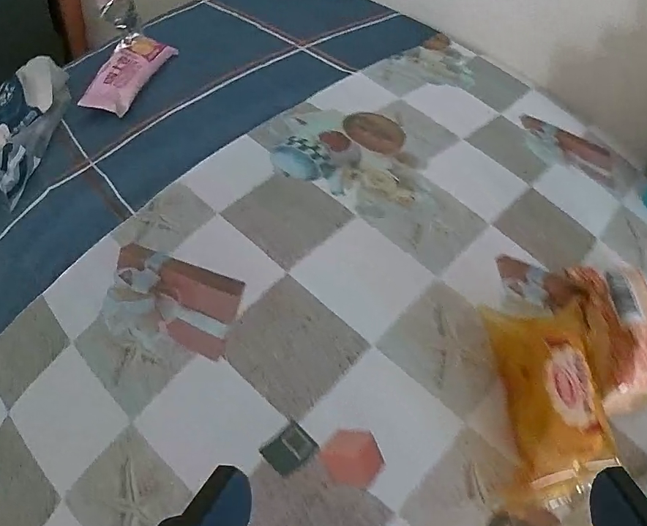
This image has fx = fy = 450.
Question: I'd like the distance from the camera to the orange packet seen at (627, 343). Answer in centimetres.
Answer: 20.4 centimetres

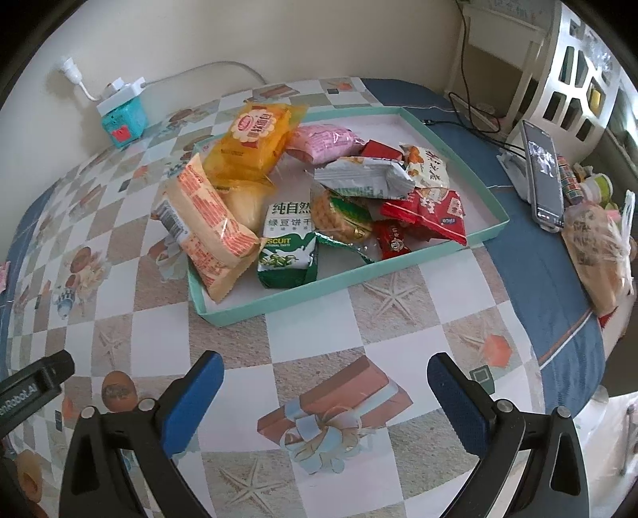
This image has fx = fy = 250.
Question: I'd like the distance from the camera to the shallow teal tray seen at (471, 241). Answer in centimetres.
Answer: 19.4 centimetres

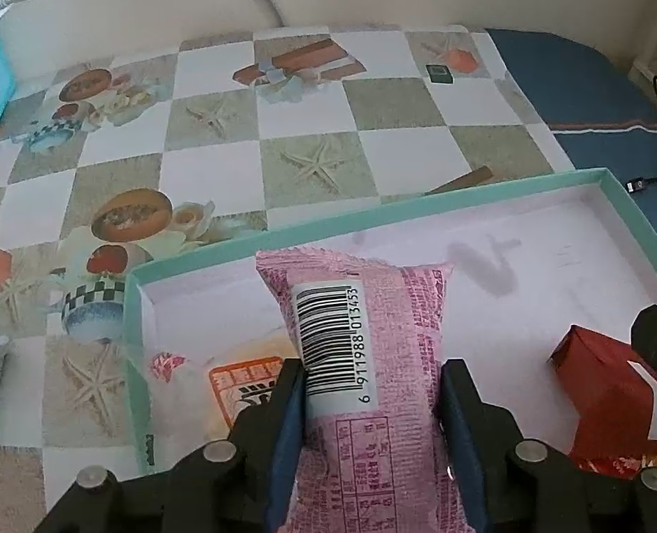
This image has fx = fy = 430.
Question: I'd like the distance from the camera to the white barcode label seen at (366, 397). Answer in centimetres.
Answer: 10.1 centimetres

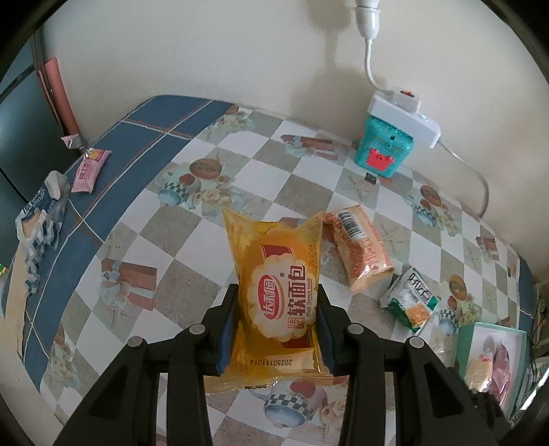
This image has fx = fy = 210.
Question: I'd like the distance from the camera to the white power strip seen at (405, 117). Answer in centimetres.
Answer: 21.5 centimetres

